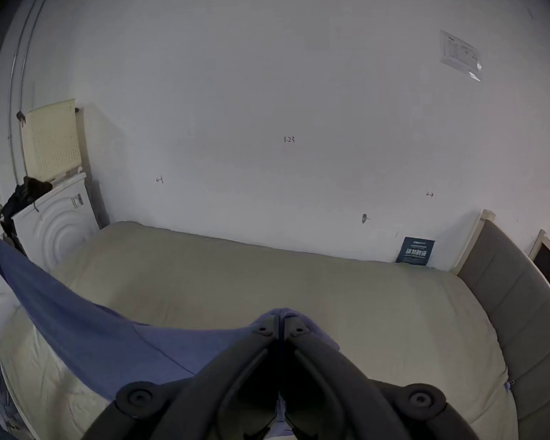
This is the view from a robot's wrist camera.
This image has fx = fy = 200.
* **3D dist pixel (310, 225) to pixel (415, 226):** 18.8 inches
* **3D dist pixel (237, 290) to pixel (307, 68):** 31.8 inches
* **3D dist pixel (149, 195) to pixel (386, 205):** 45.6 inches
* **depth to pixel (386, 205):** 28.9 inches
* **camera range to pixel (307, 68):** 22.3 inches
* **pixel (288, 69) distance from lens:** 22.8 inches
